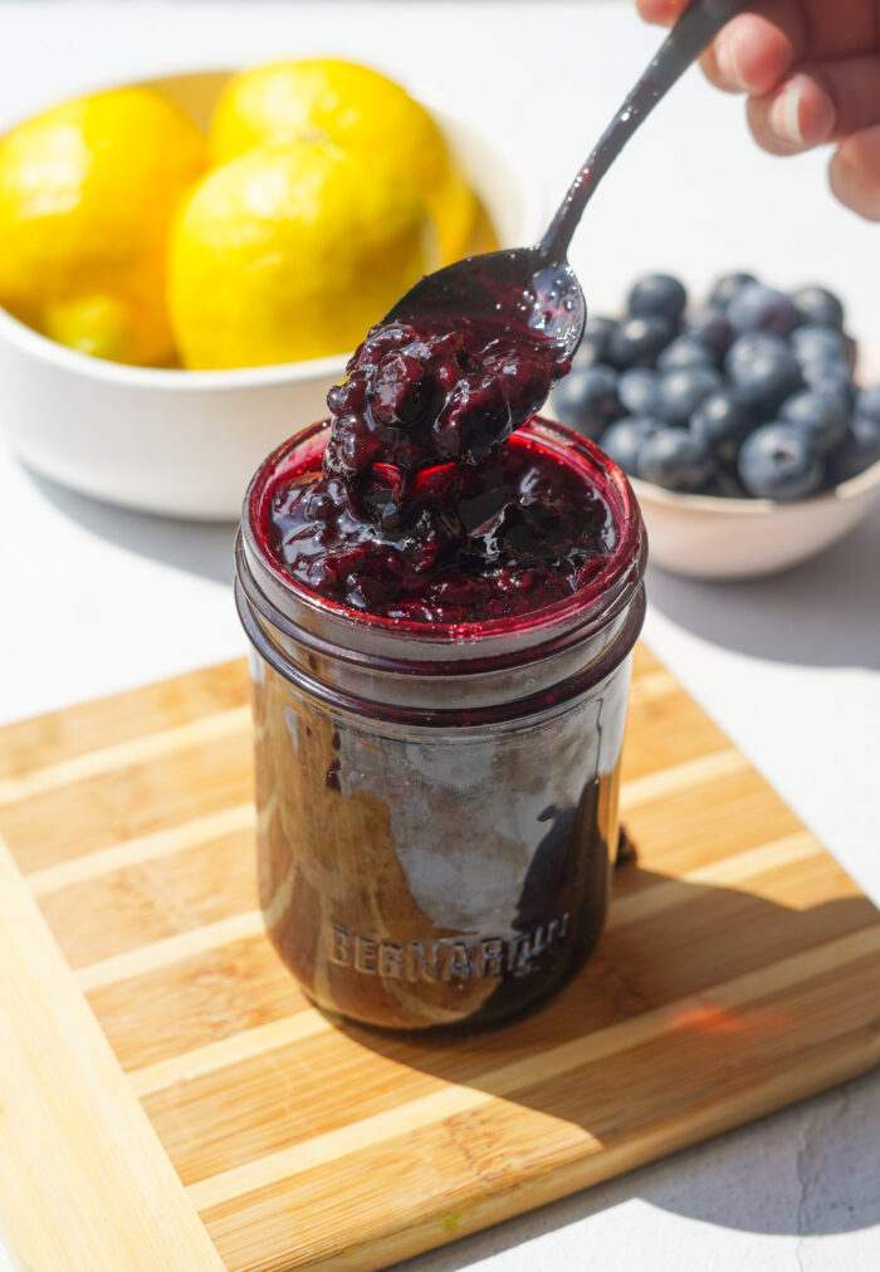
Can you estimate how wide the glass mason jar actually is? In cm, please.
6.7 centimetres

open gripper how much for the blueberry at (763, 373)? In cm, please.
1.6 centimetres

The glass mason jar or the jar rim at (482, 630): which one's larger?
the glass mason jar

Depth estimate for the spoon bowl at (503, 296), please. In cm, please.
44.3 centimetres

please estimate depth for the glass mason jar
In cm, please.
39.2 centimetres

